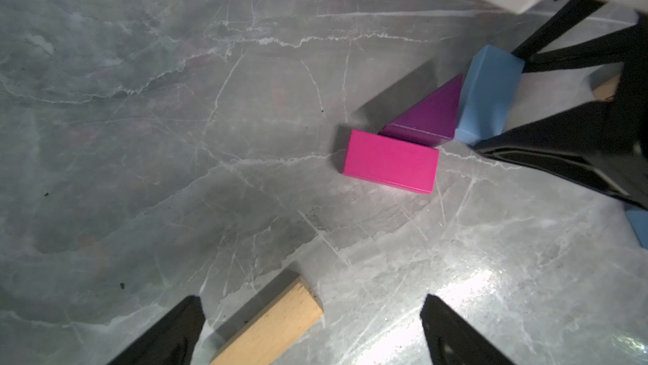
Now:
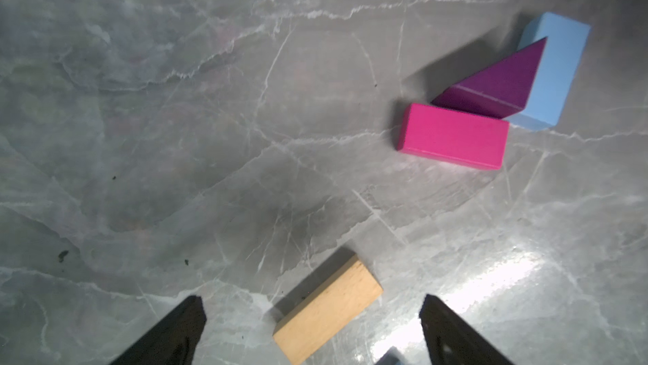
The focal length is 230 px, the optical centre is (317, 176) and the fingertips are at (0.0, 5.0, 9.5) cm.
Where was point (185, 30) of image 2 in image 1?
[135, 47]
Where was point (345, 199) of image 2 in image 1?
[290, 220]
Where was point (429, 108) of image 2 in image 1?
[369, 135]
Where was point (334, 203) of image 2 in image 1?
[279, 223]
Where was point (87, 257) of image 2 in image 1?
[8, 281]
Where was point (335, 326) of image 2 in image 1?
[274, 351]
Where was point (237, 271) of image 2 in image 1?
[177, 294]
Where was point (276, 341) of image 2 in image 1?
out of view
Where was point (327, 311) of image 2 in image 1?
[267, 335]
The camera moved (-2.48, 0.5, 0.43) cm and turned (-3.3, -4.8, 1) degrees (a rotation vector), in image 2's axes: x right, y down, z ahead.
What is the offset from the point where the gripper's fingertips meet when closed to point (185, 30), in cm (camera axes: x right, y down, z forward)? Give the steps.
Match in image 1: (135, 47)
Lens distortion: small
Without the rotation = (135, 47) rotated by (3.3, 4.8, -1) degrees = (157, 41)
Shift in x = 157 - 185 = -28 px
Pixels from centre = 157 - 317 = -160 px
Depth = (focal length · move right - pixels from centre · move ahead) / shift = (230 · (-2.48) - (-160) · 0.43) / (-28) = (-570.4 - (-68.8)) / (-28) = -501.6 / (-28) = 17.9 cm
Right of the camera ≈ -10.3 cm
Down from the camera ≈ -10.7 cm
From the fingertips = (right, down, depth) - fingertips = (-10.3, -10.7, 17.9) - (0.0, 5.0, 9.5) = (-10.3, -15.7, 8.4) cm
If I closed now, would that point be between the fingertips? no
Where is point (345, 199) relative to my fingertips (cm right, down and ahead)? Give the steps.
Match in image 1: (290, 220)
Lens distortion: small
Without the rotation = (290, 220) rotated by (3.3, 4.8, -1) degrees = (310, 206)
Shift in x = 310 - 345 = -35 px
Pixels from centre = 310 - 317 = -7 px
Depth = (focal length · move right - pixels from centre · move ahead) / shift = (230 · (-2.48) - (-7) · 0.43) / (-35) = (-570.4 - (-3.01)) / (-35) = -567.39 / (-35) = 16.2 cm
Right of the camera = (x - centre x) · depth / focal length = (345 - 317) · 16.2 / 230 = 2.0 cm
Down from the camera = (y - centre y) · depth / focal length = (199 - 176) · 16.2 / 230 = 1.6 cm
From the fingertips = (right, down, depth) - fingertips = (2.0, 1.6, 16.2) - (0.0, 5.0, 9.5) = (2.0, -3.4, 6.7) cm
If I closed now, would that point be between the fingertips? no
